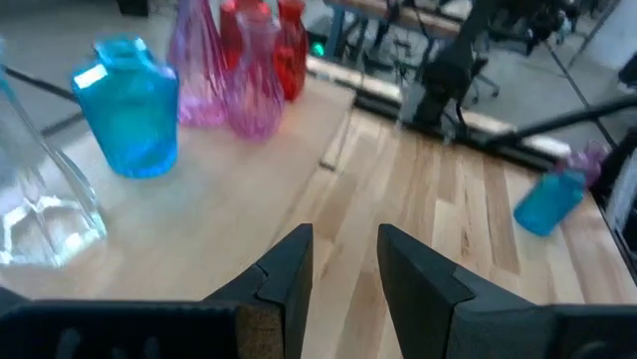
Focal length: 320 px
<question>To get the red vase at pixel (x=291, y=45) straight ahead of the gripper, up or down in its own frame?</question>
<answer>Up</answer>
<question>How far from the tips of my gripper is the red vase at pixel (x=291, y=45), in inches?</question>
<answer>12.1 in</answer>
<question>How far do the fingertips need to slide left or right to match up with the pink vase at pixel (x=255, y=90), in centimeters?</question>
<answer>Left by 7.0 cm</answer>
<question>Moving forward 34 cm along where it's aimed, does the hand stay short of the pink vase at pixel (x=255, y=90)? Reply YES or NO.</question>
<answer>NO</answer>
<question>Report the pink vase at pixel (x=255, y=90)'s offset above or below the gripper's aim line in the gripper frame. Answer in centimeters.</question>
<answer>Up by 3.4 cm</answer>
